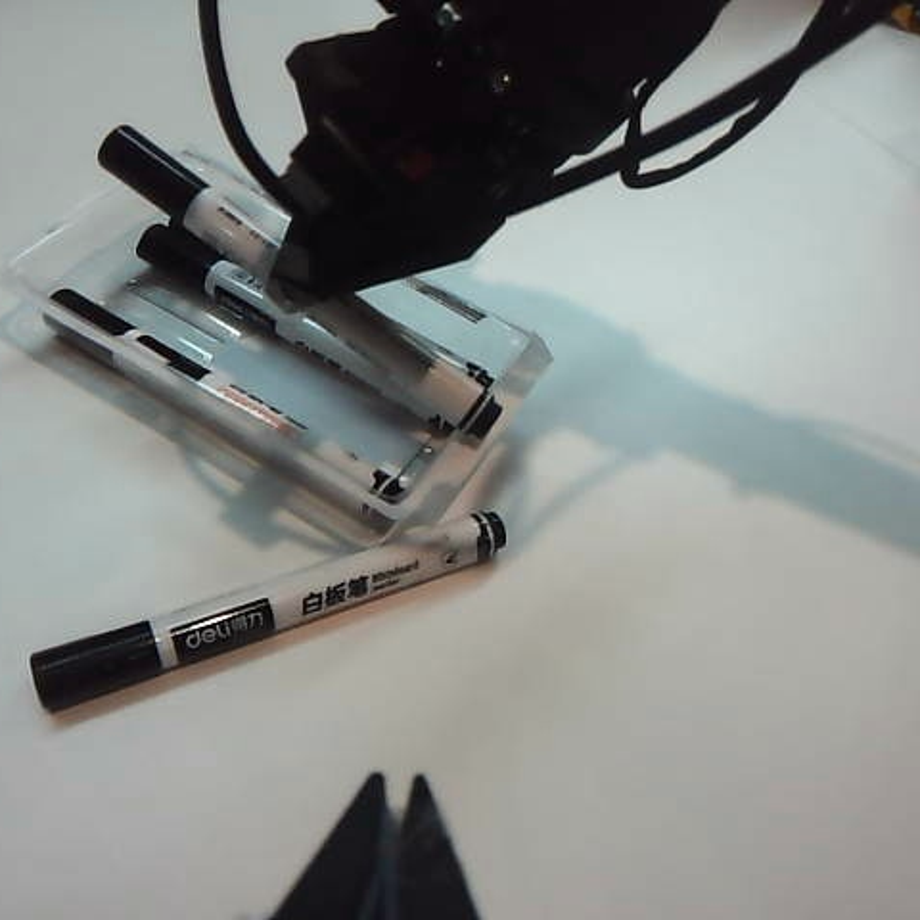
Prompt: do i go right to grab the box near (491, 344)? Reply YES or NO.
Response: YES.

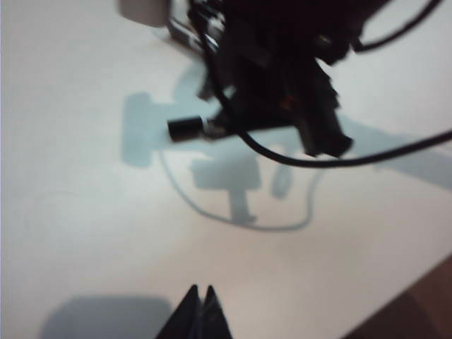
Prompt: do i go right to grab the lone marker near (187, 129)? Reply YES or NO.
Response: NO.

